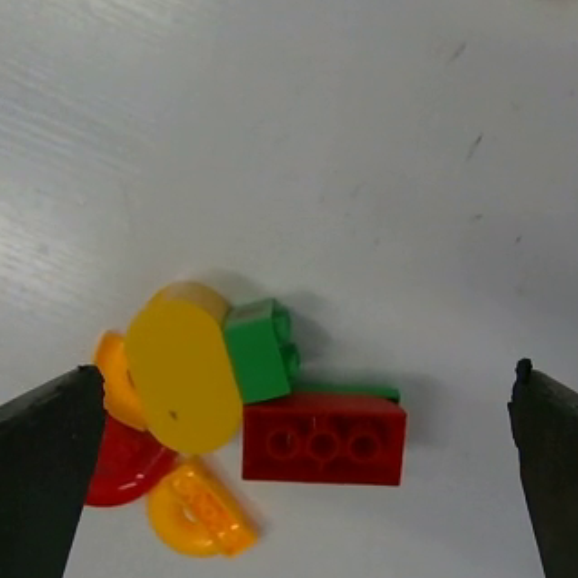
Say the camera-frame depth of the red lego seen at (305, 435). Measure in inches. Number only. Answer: 11.1
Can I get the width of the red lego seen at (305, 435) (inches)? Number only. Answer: 1.4
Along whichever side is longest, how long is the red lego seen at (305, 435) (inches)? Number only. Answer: 2.5
